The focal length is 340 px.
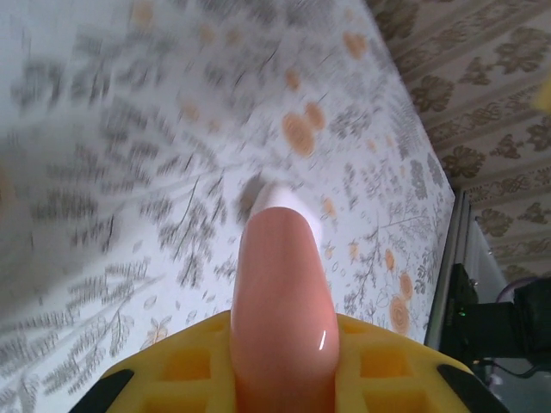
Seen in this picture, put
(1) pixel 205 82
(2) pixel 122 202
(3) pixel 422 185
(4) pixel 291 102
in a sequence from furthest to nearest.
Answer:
(3) pixel 422 185 → (4) pixel 291 102 → (1) pixel 205 82 → (2) pixel 122 202

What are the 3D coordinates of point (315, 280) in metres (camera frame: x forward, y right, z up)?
(0.071, 0.008, -0.016)

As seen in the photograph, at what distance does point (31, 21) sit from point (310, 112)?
212mm

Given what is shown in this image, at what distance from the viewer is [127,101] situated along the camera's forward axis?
7.00 inches

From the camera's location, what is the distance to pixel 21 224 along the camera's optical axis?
0.426ft

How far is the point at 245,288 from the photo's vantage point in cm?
6.9

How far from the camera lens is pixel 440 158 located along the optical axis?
0.63 m

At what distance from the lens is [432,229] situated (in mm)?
464

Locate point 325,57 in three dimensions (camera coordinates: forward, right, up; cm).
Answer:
(36.5, 5.2, 16.4)

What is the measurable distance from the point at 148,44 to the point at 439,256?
0.43m

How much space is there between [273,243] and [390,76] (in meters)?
0.51

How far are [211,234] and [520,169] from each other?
60.0cm

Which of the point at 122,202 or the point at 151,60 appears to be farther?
the point at 151,60

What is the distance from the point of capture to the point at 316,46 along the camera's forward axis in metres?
0.35

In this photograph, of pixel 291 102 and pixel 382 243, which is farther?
pixel 382 243

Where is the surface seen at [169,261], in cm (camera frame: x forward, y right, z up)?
(17.0, -5.6, -2.8)

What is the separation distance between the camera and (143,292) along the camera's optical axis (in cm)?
15.7

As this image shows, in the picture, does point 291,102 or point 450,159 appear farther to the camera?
point 450,159

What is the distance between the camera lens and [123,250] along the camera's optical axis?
15.5 cm

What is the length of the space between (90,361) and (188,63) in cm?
17.7

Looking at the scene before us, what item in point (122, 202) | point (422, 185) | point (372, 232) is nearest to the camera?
point (122, 202)

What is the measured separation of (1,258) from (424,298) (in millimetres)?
383

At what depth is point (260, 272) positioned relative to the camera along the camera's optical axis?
70mm
